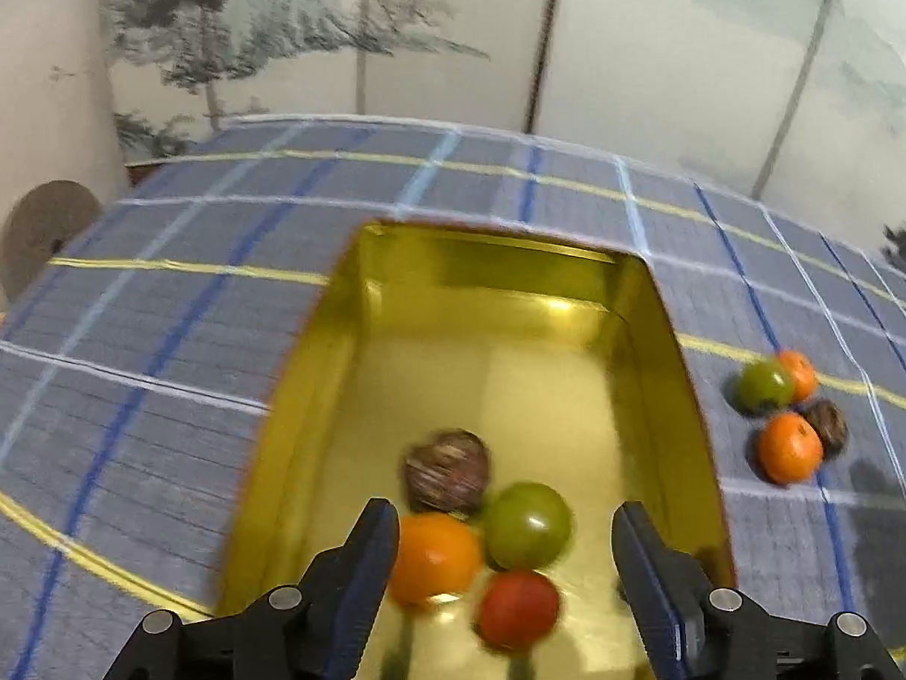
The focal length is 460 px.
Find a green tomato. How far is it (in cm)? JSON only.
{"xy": [528, 518], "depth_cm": 16.2}
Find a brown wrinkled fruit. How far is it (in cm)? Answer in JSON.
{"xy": [445, 475], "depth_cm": 17.8}
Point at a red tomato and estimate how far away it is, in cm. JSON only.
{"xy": [519, 608], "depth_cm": 14.3}
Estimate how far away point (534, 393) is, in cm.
24.1
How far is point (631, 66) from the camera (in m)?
0.655
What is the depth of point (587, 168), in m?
0.466
